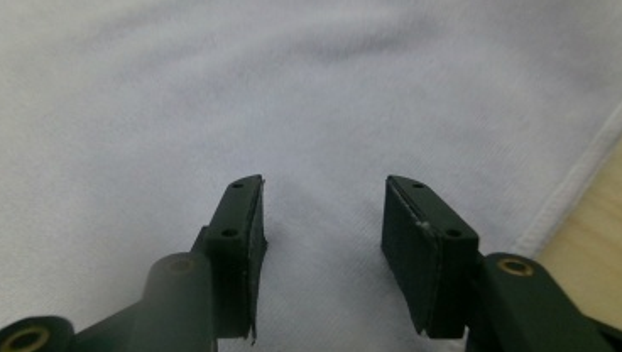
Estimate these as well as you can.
### Now determine: the point at [485, 281] or the point at [225, 77], which is farther from the camera?
point at [225, 77]

### Now determine: the point at [313, 212] or the point at [506, 290], which is farther from the camera?
point at [313, 212]

### Now determine: the point at [201, 124] or the point at [198, 33], which is farther from the camera?
point at [198, 33]

### What is the depth value of the point at [311, 332], in cm?
9.0

